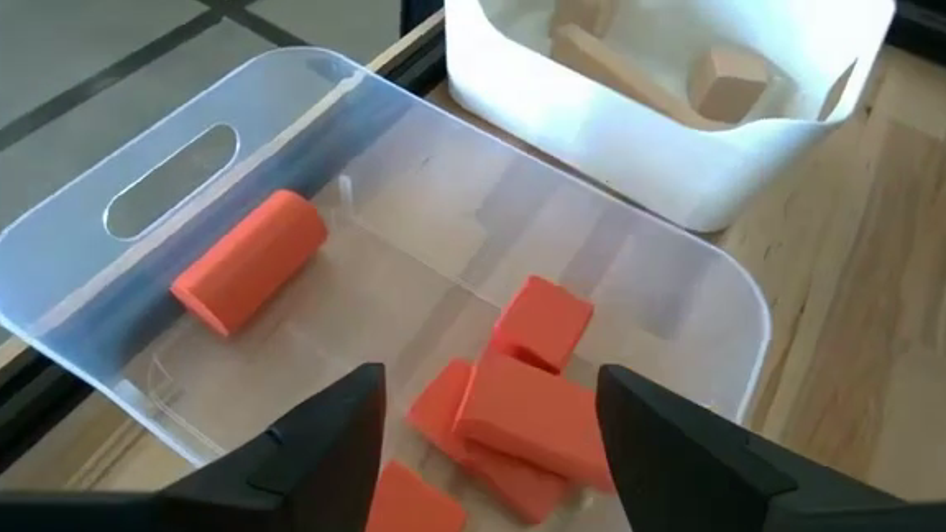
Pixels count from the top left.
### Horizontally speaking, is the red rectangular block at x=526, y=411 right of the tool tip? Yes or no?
Yes.

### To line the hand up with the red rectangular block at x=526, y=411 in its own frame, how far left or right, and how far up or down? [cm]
Right 1.6 cm, down 4.6 cm.

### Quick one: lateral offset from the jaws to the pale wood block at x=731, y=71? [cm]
Right 14.5 cm.

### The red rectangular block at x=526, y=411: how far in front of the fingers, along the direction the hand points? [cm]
Approx. 6.7 cm.

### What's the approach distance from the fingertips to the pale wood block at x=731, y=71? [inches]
Approx. 8.8 in.

